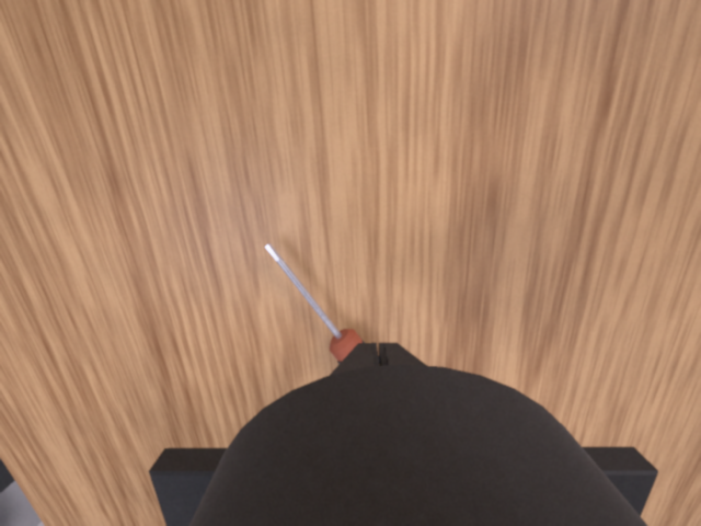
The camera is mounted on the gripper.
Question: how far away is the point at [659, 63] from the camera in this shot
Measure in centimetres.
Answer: 12.2 cm

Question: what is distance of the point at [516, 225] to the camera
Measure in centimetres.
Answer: 14.8 cm

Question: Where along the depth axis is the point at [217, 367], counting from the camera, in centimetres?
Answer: 18.9 cm

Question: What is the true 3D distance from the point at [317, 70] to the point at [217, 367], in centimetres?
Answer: 18.8 cm

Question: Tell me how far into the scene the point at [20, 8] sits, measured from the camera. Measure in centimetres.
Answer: 12.8 cm

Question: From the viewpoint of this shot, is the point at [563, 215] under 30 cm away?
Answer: yes

